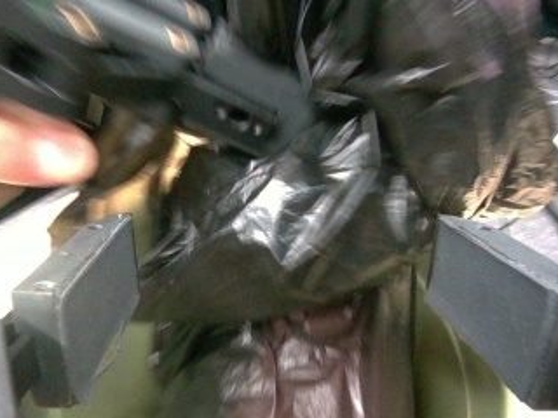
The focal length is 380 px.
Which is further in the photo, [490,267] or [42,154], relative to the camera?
[490,267]

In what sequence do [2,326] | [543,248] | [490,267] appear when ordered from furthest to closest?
[543,248] → [490,267] → [2,326]

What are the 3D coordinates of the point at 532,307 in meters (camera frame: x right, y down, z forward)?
(0.054, 0.021, 0.085)

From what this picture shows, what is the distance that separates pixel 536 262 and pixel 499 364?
26 mm

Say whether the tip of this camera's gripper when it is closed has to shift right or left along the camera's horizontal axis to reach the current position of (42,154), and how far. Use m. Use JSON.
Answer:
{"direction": "left", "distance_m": 0.047}

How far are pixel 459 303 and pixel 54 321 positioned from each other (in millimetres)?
101

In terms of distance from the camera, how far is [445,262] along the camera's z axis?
112 mm

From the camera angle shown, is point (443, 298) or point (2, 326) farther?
point (443, 298)

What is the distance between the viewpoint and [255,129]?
0.277 ft

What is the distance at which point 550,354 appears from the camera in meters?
0.082

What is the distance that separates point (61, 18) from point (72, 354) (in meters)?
0.068

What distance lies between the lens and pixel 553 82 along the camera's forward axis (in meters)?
1.730

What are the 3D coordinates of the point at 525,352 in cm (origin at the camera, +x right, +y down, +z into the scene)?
(5.4, 3.1, 8.7)

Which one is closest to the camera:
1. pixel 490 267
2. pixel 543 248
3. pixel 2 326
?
pixel 2 326

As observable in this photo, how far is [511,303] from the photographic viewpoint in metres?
0.090

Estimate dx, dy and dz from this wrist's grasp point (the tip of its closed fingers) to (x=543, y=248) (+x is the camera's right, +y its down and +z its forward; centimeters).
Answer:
(78.5, 11.1, 107.7)

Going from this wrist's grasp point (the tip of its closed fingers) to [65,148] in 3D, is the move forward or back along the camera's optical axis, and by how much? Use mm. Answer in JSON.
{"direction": "back", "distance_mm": 39}

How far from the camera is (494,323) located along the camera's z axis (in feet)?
0.313

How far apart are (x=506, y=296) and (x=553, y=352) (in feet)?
0.045

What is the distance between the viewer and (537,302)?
8.3 cm

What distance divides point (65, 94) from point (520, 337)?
4.22 inches

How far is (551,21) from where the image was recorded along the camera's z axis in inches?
70.29

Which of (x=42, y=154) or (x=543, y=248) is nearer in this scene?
(x=42, y=154)

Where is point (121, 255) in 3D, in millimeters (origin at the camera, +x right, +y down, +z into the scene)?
(-45, 13, 105)

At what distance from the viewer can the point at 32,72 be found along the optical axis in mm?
63

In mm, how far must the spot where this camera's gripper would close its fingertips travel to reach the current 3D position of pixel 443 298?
52

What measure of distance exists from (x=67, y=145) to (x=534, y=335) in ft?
0.346
